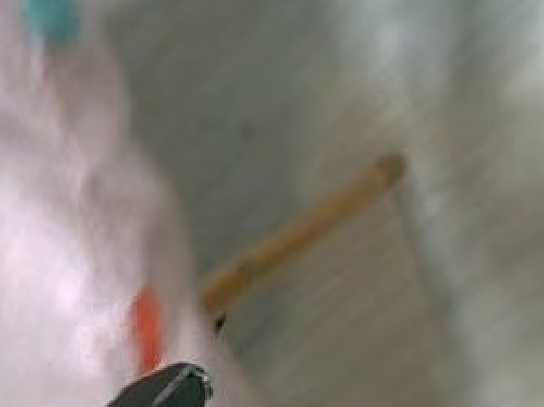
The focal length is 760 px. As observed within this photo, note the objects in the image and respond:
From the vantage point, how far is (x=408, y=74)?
642 mm

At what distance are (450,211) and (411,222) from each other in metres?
0.039

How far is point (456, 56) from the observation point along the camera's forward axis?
0.615 metres

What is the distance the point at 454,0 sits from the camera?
606mm

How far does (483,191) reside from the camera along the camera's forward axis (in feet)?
2.094

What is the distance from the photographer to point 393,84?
25.58 inches

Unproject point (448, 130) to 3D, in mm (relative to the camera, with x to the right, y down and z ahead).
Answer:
(150, -62, 638)

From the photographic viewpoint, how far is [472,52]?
1.992 feet

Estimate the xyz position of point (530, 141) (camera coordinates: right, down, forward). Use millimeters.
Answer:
(210, -51, 605)

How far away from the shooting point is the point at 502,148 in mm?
619

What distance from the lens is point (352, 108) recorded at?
67.3cm

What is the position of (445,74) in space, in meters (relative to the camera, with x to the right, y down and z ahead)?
(0.142, -0.105, 0.624)

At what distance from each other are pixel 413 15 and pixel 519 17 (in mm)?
87

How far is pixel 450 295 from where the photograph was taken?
669 mm

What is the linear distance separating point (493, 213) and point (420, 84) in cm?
12.6
